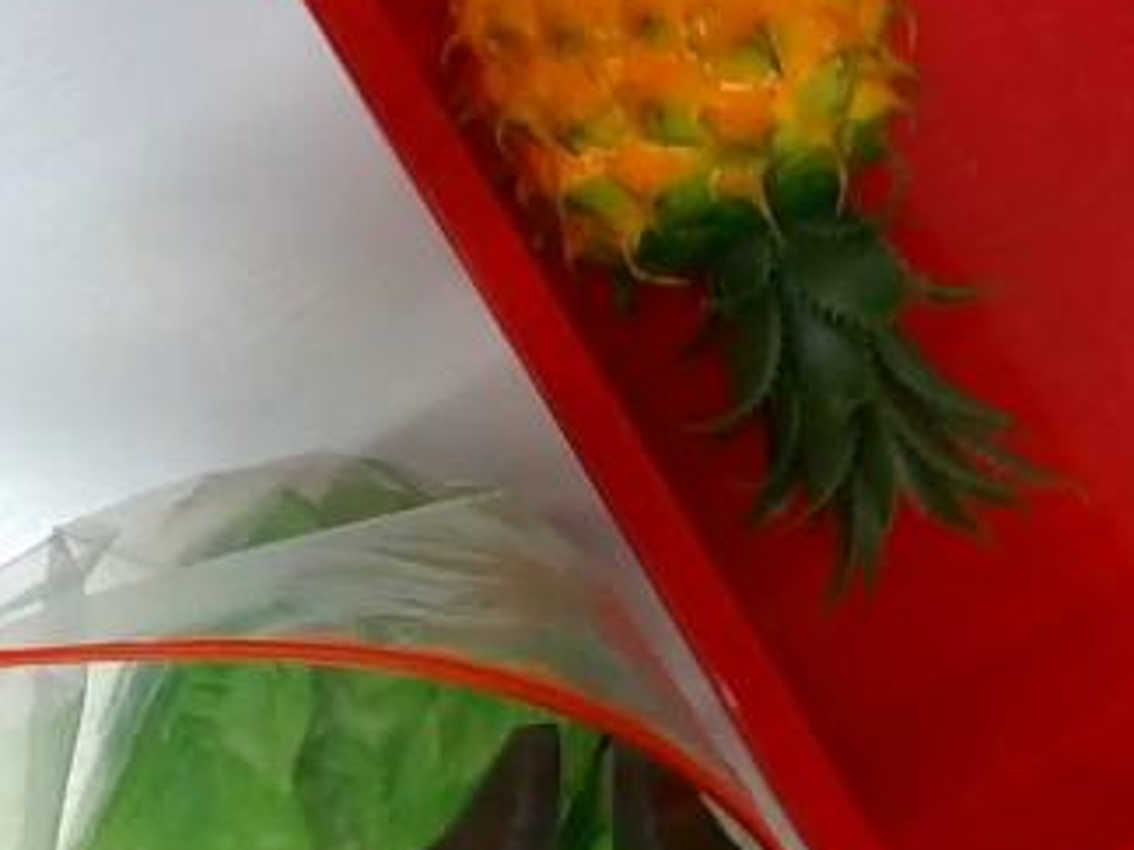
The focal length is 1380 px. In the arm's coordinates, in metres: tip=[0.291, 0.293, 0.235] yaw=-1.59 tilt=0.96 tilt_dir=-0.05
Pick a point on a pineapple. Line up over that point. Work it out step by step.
Pineapple: at (680, 68)
Spot straight below the gripper: (553, 731)
Offset right in the picture: about 0.025 m
Offset up in the picture: about 0.136 m
Picture right, in the arm's axes = (cos(yaw), sin(yaw)) = (cos(-1.59), sin(-1.59)) = (-0.019, -1.000)
Picture up, in the arm's axes = (-sin(yaw), cos(yaw)) = (1.000, -0.019)
Move = offset right * picture right + offset up * picture up = 0.025 * (-0.019, -1.000) + 0.136 * (1.000, -0.019) = (0.136, -0.028) m
Goal = tip + move = (0.291, 0.293) + (0.136, -0.028) = (0.427, 0.265) m
Distance to move = sqrt(0.136^2 + (-0.028)^2) = 0.139 m
Lined up already (within 0.02 m)? 0.139 >= 0.02, so no
